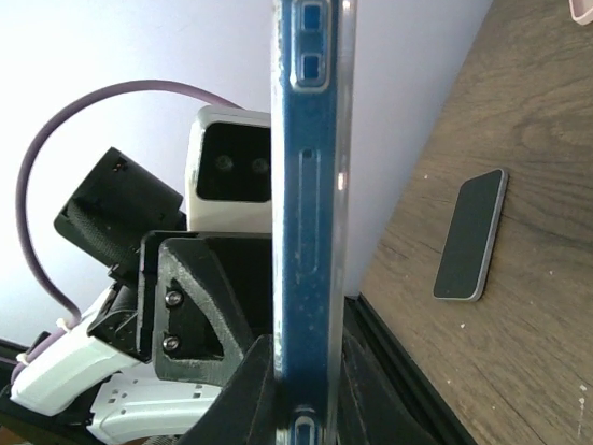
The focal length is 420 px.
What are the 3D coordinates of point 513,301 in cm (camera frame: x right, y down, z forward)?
(19.0, 6.9, 36.4)

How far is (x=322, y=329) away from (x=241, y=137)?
14.5cm

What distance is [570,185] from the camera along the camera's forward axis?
1.156 feet

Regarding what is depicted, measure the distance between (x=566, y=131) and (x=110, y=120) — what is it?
22.94 inches

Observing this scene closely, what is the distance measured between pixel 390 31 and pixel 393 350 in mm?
499

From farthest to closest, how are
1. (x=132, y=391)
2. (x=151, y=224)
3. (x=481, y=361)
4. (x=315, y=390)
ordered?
1. (x=132, y=391)
2. (x=481, y=361)
3. (x=151, y=224)
4. (x=315, y=390)

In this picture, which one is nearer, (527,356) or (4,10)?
(527,356)

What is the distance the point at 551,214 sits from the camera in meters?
0.361

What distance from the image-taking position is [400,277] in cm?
57.1

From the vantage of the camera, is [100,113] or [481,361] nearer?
[481,361]

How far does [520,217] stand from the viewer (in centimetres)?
39.5

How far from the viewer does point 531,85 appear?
45.5 cm

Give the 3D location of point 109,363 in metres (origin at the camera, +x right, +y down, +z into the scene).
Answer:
(-0.169, 0.128, 0.381)

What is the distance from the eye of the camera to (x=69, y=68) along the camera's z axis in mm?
599

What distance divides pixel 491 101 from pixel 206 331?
0.487 meters

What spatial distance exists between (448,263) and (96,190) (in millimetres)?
360

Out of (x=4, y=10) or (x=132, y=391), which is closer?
(x=132, y=391)

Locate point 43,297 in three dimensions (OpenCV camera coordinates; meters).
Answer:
(-0.414, 0.122, 0.688)

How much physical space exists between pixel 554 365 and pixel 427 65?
1.767ft

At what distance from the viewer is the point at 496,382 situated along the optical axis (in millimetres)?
350

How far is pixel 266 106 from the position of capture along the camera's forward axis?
651 millimetres

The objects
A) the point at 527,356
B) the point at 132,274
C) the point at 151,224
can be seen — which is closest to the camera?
the point at 151,224

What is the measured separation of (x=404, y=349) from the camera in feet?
1.634
